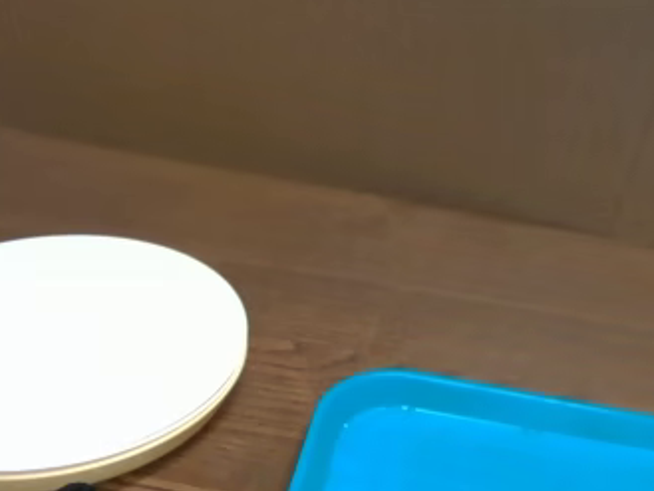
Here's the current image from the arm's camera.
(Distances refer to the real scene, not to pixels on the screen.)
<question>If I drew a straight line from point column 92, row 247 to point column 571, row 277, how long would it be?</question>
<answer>About 35.7 centimeters</answer>
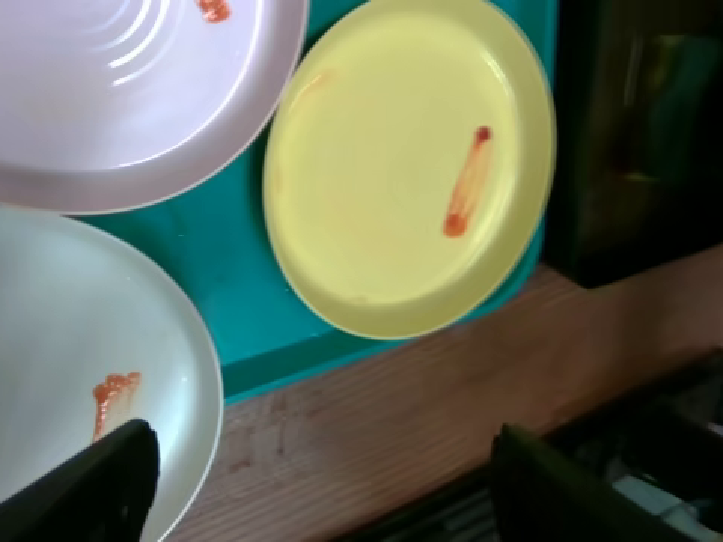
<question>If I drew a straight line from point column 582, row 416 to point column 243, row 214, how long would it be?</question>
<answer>About 37.3 centimeters</answer>
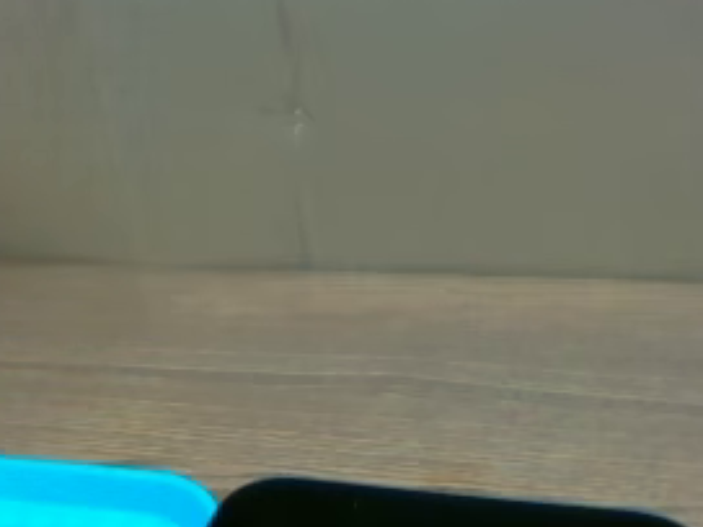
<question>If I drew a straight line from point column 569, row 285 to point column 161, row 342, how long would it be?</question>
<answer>About 29.0 centimeters</answer>
